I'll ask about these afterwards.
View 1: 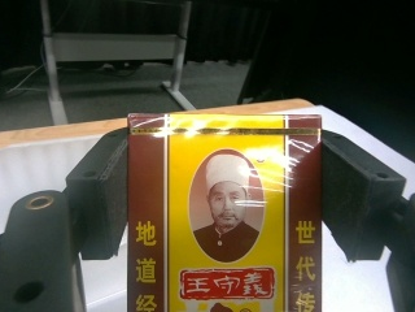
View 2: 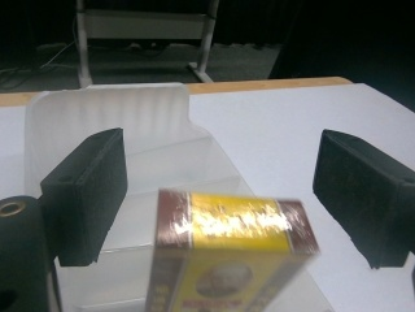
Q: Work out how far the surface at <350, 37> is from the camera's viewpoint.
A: 43.5 in from the camera.
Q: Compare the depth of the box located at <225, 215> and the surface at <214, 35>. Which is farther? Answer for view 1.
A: I'd go with the surface at <214, 35>.
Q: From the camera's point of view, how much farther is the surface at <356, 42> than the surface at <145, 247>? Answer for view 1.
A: 33.6 in behind.
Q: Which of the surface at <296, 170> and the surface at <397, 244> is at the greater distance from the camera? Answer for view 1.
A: It would be the surface at <296, 170>.
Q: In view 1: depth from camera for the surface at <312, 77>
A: Its depth is about 45.9 in.
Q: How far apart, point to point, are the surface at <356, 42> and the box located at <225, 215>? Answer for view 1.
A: Straight line: 41.8 in.
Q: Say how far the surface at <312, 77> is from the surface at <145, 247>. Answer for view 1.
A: It's about 48.0 in.
